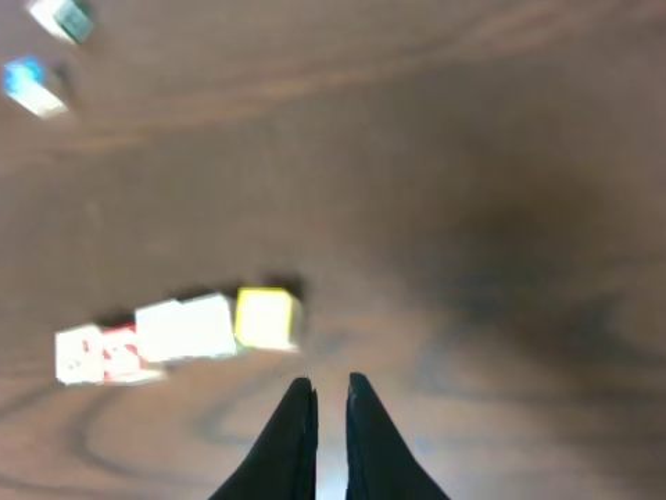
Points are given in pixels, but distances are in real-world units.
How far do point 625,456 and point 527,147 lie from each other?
7.28 inches

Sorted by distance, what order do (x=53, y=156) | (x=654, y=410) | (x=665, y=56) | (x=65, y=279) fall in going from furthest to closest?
1. (x=53, y=156)
2. (x=65, y=279)
3. (x=665, y=56)
4. (x=654, y=410)

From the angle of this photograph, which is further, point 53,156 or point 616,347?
point 53,156

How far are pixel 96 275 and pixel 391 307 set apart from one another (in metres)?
0.22

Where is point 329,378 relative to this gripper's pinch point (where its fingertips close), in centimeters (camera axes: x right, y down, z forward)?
(0.0, 4.4, 18.2)

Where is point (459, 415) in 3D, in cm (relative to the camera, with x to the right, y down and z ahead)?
(7.2, 9.4, 25.7)

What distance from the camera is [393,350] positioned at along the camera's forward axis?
0.27 m

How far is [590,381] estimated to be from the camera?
0.816 feet

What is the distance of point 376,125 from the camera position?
1.057 ft

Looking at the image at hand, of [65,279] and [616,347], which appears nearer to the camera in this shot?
[616,347]

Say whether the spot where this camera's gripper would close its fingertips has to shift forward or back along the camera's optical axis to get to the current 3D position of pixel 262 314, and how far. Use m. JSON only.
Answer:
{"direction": "forward", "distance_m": 0.171}

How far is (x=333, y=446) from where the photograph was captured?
0.27 metres

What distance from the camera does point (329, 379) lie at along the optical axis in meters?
0.28

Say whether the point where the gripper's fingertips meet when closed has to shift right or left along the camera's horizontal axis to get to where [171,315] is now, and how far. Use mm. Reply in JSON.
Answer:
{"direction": "left", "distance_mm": 98}

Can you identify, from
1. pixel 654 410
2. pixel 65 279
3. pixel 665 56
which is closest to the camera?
pixel 654 410

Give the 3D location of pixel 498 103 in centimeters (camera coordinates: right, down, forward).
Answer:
(11.3, -10.0, 30.8)

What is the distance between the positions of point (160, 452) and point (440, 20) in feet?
1.18

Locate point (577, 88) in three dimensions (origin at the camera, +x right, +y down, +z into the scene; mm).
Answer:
(162, -107, 300)

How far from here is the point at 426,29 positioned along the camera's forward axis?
0.34 meters

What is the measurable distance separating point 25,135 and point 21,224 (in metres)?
0.09

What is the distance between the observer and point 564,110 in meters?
0.30

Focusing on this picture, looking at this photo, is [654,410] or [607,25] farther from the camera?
[607,25]

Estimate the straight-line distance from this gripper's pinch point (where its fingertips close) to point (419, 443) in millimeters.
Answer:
186

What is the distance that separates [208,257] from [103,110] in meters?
0.18

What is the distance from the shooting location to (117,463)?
0.942 feet

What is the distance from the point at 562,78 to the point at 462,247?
0.14 m

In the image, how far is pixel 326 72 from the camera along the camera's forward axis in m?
0.34
